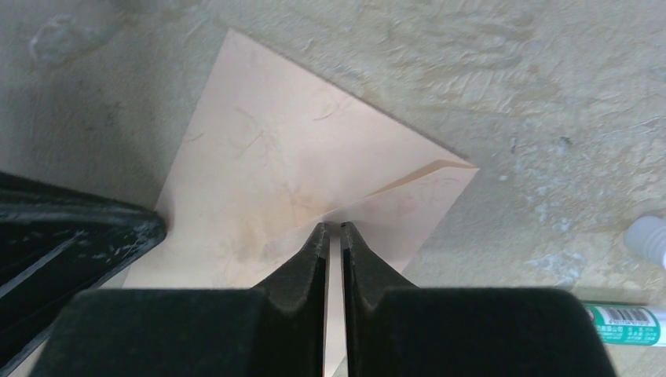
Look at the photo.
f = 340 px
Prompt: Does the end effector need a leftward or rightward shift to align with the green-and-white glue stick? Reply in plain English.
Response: With the gripper as reference, the green-and-white glue stick sits to the right.

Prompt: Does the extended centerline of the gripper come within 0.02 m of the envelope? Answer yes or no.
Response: no

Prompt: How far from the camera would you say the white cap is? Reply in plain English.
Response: Relative to the camera, the white cap sits at a depth of 0.159 m.

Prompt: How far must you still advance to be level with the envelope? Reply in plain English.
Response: Depth-wise, along the approach, the envelope lies in front of the fingers by 0.024 m.

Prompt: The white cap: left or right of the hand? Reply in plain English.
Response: In the photo, the white cap is found to the right of the gripper.

